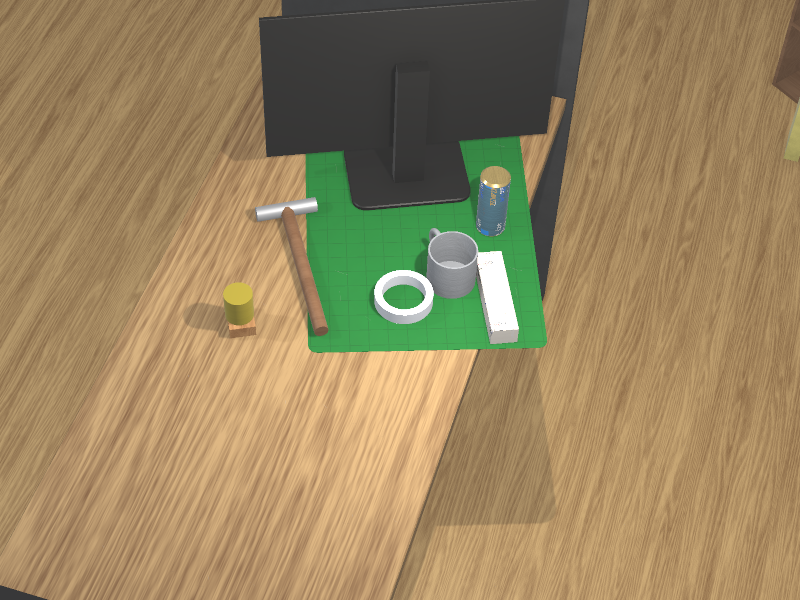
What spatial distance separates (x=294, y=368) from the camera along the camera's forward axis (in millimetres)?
2630

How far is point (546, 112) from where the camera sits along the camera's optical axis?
112.11 inches

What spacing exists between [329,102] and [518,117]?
0.352m

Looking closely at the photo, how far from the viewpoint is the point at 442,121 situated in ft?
9.275

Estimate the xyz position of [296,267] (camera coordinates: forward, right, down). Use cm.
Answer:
(274.9, -18.1, -5.7)

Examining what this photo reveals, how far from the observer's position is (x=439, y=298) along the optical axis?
2.735 m

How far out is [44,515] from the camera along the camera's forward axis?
7.994 feet

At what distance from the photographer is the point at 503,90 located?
2790 mm

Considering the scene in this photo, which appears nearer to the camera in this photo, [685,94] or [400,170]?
[400,170]

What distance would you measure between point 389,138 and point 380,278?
278 millimetres

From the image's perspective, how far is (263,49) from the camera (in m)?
2.636

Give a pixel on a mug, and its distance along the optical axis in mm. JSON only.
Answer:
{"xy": [451, 263], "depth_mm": 2781}

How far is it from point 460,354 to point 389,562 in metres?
0.419

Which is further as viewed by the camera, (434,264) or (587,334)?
(587,334)

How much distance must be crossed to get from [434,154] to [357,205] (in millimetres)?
194

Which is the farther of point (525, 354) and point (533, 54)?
point (525, 354)

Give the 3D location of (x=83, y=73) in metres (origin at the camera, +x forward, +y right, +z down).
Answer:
(4.016, -0.808, -0.578)

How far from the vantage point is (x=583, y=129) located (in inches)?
154.91
